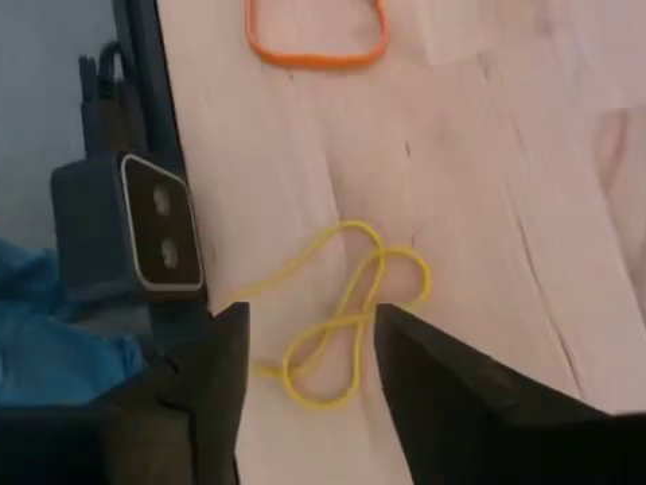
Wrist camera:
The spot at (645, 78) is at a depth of 16.5 centimeters.
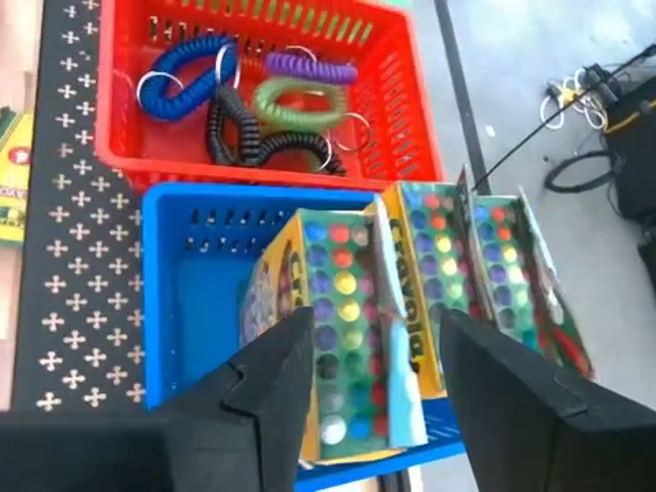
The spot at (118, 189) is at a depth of 21.3 centimeters.
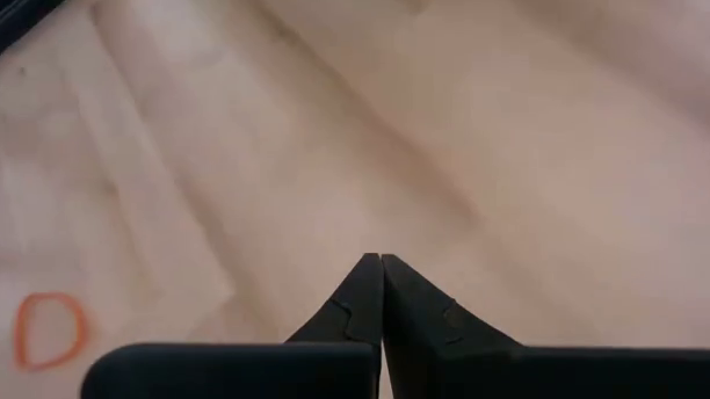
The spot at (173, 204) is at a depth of 26.6 centimeters.
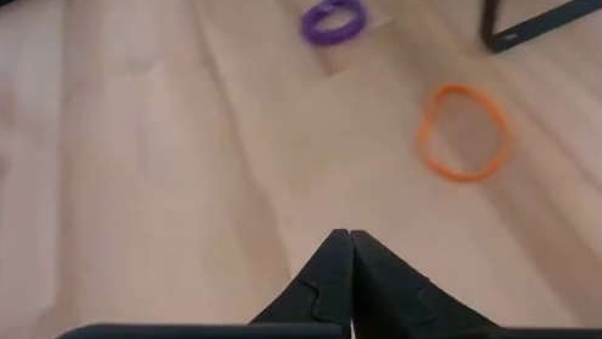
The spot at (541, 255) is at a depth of 18.1 centimeters.
